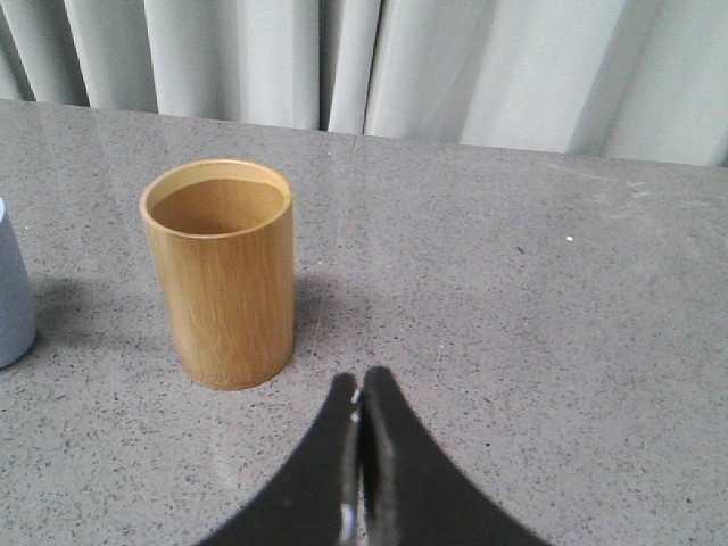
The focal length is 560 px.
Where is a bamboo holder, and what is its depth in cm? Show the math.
Pixel: (218, 215)
Endpoints: (205, 160), (263, 381)
Size in pixels = sqrt((263 - 205)**2 + (381 - 160)**2) = 228 px
True size ~ 14.6 cm
Distance = focal length * true size / size in pixels = 560 * 14.6 / 228 = 35.9 cm
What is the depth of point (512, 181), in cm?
59.4
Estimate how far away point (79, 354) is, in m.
0.382
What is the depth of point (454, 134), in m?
0.682
